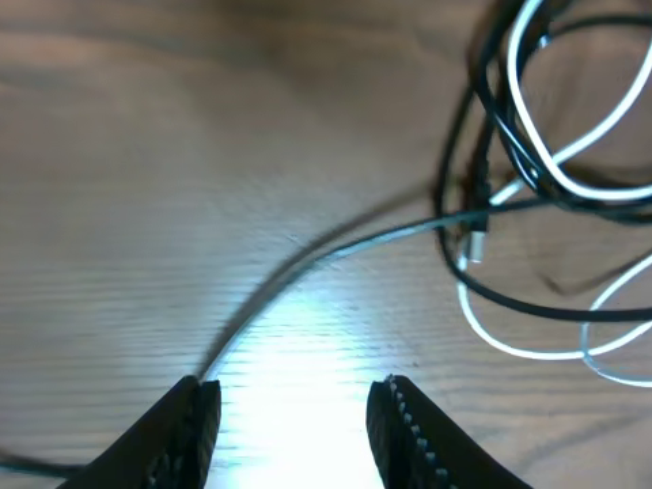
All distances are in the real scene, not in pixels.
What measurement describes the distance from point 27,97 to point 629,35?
9.82 inches

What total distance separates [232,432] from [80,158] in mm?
145

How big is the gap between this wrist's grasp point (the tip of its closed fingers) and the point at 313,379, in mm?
122

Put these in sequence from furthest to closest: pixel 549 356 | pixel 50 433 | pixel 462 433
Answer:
pixel 549 356, pixel 50 433, pixel 462 433

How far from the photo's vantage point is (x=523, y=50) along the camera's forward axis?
18.9 cm

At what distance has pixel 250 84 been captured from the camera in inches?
6.97

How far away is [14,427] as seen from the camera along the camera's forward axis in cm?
19.9

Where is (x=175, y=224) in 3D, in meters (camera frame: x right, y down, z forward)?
(-0.065, -0.009, 0.187)

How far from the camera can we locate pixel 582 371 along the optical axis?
9.12 inches

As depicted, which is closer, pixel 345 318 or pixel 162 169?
pixel 162 169

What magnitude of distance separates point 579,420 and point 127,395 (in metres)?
0.23

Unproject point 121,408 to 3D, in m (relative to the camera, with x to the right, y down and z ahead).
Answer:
(-0.098, 0.078, 0.204)

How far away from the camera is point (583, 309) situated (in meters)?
0.22

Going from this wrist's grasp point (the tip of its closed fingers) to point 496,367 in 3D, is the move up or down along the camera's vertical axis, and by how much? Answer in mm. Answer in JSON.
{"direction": "down", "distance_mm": 27}

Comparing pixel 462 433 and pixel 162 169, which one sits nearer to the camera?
pixel 462 433

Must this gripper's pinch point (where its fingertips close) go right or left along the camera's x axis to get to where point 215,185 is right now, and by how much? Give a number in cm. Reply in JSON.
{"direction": "left", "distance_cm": 4.0}

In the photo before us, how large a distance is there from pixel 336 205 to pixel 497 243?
3.07 inches

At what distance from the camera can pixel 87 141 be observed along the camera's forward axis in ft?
0.57

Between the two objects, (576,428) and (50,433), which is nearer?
(50,433)

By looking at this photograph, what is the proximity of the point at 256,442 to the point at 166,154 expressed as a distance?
0.14m

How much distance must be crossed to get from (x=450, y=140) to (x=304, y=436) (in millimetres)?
157

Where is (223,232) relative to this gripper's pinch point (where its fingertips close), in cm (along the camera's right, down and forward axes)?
(-3.8, -3.9, 9.5)

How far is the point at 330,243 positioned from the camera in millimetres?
198

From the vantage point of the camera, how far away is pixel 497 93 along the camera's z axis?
0.19 m

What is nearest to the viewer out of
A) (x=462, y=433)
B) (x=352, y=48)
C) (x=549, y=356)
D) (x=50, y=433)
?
(x=462, y=433)

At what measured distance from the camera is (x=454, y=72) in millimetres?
187

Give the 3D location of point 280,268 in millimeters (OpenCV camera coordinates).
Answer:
(-21, 11, 198)
